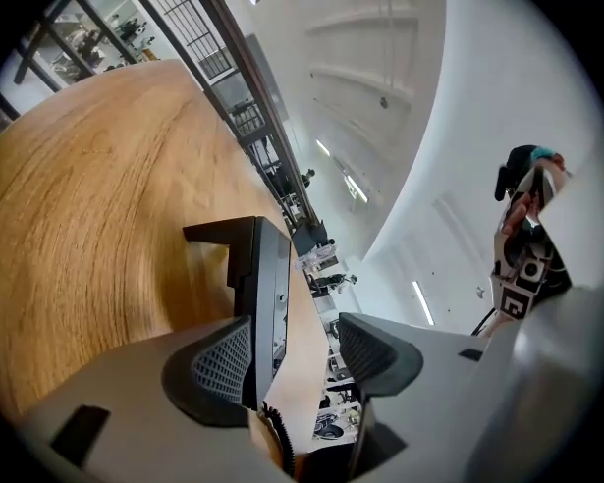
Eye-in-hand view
The estimated depth of the spot at pixel (283, 137) from the camera is 71 cm.
The depth of the telephone located at (262, 286) is 12 cm.
The segment joining the spot at pixel (283, 137) and the telephone located at (262, 286) has a length of 85 cm.
The distance of the spot at pixel (411, 189) from the spot at pixel (192, 140) is about 205 cm.
The photo places the spot at pixel (406, 193) at a depth of 154 cm.
The camera depth at the spot at pixel (366, 309) is 378 cm.
